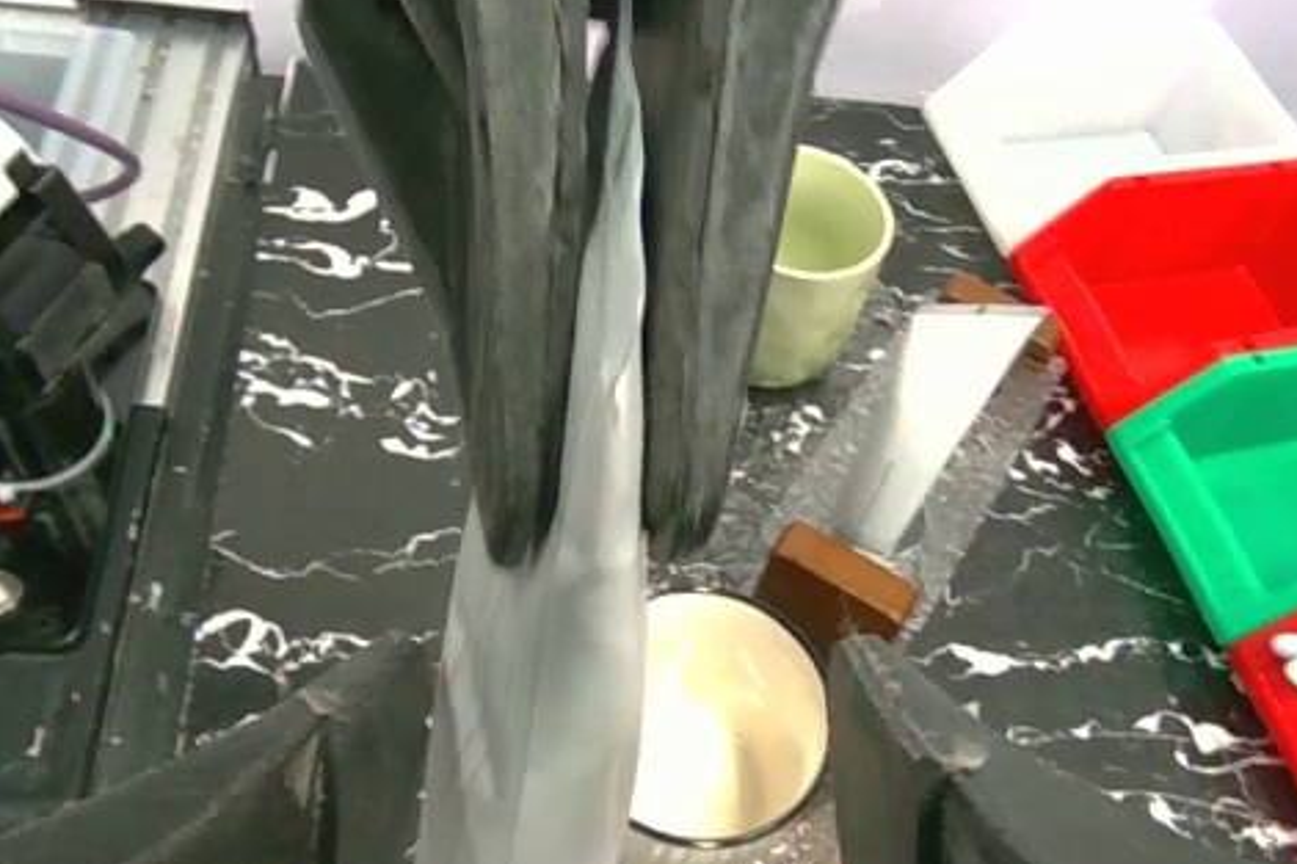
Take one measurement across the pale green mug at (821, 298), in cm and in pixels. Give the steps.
True size ≈ 10.7 cm
Opposite edges: (803, 383), (851, 164)
Size in the image = sqrt((851 - 803)^2 + (383 - 164)^2) = 224 px
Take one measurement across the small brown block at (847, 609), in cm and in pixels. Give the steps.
True size ≈ 5.7 cm
Opposite edges: (767, 561), (893, 637)
Size in the image = sqrt((893 - 767)^2 + (637 - 561)^2) = 147 px
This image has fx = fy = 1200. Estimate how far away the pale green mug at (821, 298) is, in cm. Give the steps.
Distance = focal length * true size / size in the image = 1200 * 10.7 / 224 = 57.3 cm
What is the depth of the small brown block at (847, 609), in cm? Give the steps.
Distance = focal length * true size / size in the image = 1200 * 5.7 / 147 = 46.5 cm
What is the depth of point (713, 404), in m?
0.100
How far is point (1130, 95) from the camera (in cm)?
73.5
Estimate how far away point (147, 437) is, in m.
0.545
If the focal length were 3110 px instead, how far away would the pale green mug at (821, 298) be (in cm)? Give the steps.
Distance = focal length * true size / size in the image = 3110 * 10.7 / 224 = 148.6 cm
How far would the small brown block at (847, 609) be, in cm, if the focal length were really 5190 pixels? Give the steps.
Distance = focal length * true size / size in the image = 5190 * 5.7 / 147 = 201.2 cm
